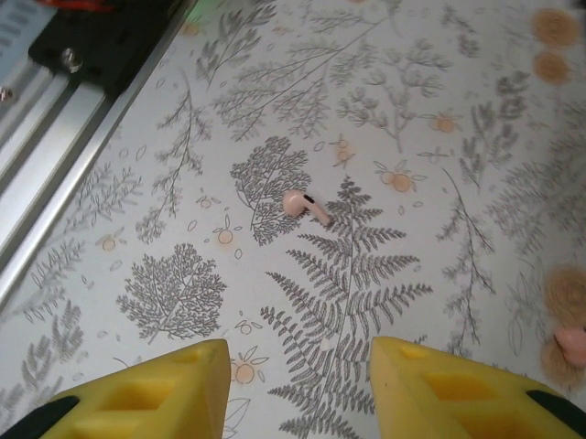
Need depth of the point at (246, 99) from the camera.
25.5 cm.

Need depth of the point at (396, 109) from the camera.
25.8 cm.

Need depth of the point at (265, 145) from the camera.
24.5 cm.

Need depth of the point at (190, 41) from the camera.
26.7 cm.

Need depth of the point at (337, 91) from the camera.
26.0 cm.

